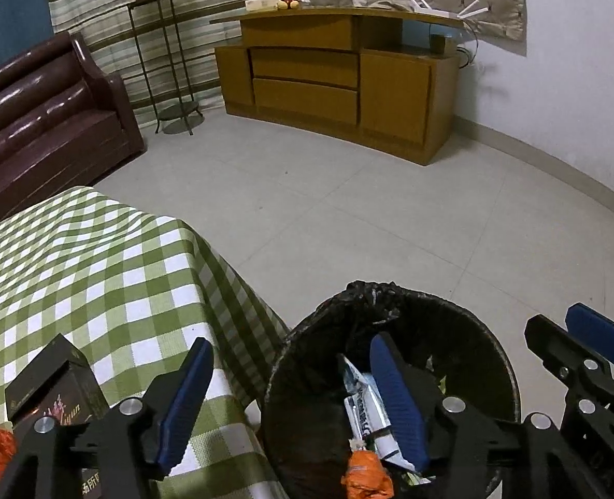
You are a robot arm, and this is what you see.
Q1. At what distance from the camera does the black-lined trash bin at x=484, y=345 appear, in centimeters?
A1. 24 centimeters, roughly.

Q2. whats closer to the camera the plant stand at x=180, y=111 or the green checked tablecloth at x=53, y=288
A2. The green checked tablecloth is closer.

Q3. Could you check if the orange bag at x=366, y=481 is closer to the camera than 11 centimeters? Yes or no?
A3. no

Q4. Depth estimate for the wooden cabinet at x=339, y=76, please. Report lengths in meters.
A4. I'd estimate 1.22 meters.

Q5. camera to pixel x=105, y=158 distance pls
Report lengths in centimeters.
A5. Roughly 141 centimeters.

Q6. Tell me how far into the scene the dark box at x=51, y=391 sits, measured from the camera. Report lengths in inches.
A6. I'd estimate 4 inches.

